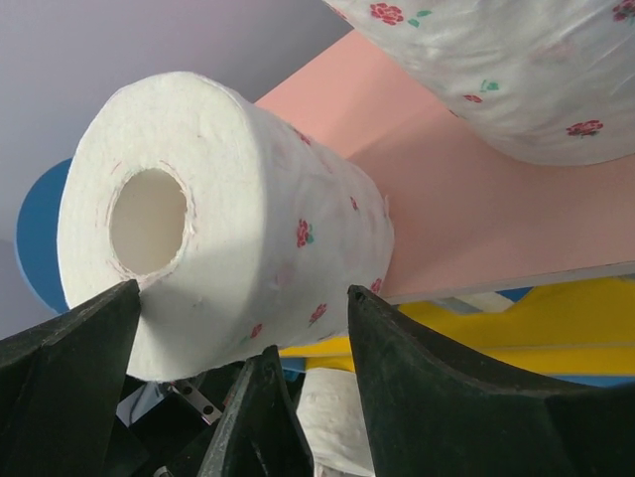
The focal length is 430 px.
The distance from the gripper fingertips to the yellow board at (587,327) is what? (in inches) roughly 8.9 in
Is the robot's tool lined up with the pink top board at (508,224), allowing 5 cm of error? no
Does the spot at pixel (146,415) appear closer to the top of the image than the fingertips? no
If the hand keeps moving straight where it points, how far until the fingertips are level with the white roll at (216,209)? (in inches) roughly 0.5 in
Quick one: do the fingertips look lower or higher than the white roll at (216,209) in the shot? lower
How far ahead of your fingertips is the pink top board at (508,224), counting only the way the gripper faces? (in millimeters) roughly 35 mm
